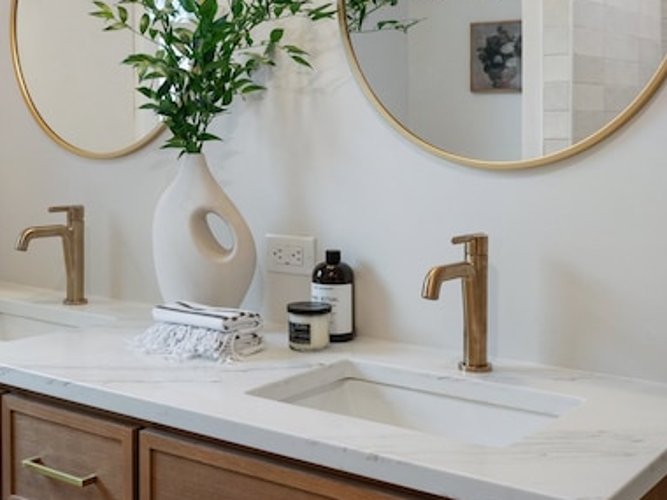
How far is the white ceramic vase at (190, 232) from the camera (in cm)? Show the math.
Edge pixels: (200, 152), (200, 304)
Physical size ≈ 30.1 cm
Size in pixels = 304 − 152 = 152 px
Focal length ≈ 1000 px
Depth = focal length × physical size ÷ size in pixels = 1000 × 30.1 ÷ 152 = 198.0 cm
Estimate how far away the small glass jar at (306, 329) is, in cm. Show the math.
Edge pixels: (309, 300), (309, 351)
Physical size ≈ 9.0 cm
Size in pixels = 351 − 300 = 51 px
Depth = focal length × physical size ÷ size in pixels = 1000 × 9.0 ÷ 51 = 176.5 cm
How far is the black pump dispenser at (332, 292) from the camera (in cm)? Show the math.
Edge pixels: (331, 249), (334, 341)
Physical size ≈ 17.2 cm
Size in pixels = √((334 − 331)² + (341 − 249)²) = 92 px
Depth = focal length × physical size ÷ size in pixels = 1000 × 17.2 ÷ 92 = 187.0 cm
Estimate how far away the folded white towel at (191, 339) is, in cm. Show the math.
Edge pixels: (136, 338), (263, 347)
Physical size ≈ 22.3 cm
Size in pixels = √((263 − 136)² + (347 − 338)²) = 127 px
Depth = focal length × physical size ÷ size in pixels = 1000 × 22.3 ÷ 127 = 175.6 cm
